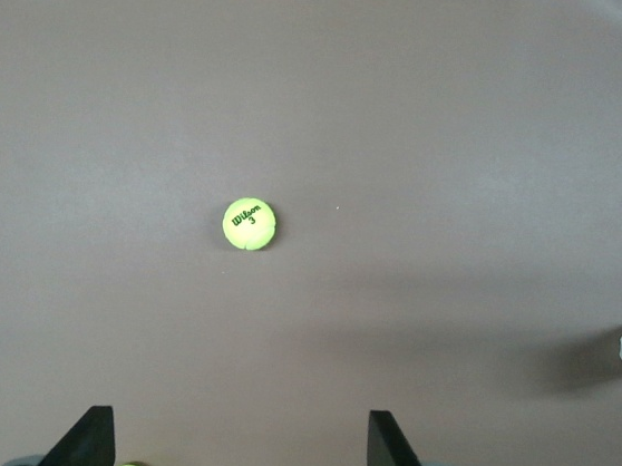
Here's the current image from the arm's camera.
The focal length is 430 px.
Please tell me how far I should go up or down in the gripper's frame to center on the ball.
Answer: up 0.086 metres
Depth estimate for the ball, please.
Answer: 0.543 metres
